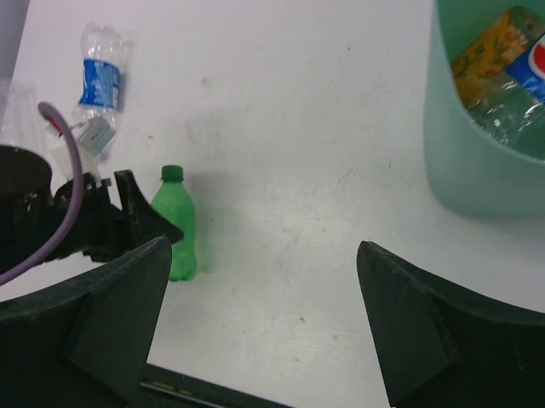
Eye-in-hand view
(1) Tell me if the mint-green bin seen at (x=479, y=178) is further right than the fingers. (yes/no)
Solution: Yes.
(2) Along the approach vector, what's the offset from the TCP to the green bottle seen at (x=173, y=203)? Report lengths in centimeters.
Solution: 20.5
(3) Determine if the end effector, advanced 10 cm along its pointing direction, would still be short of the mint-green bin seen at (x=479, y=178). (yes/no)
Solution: No.
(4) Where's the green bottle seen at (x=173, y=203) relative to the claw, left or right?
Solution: left
